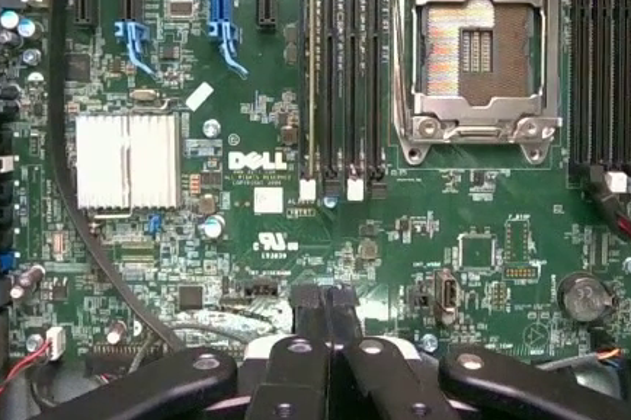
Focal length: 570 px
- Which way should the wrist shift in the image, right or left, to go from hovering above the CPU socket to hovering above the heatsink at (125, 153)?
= left
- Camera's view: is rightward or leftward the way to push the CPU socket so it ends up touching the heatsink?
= leftward
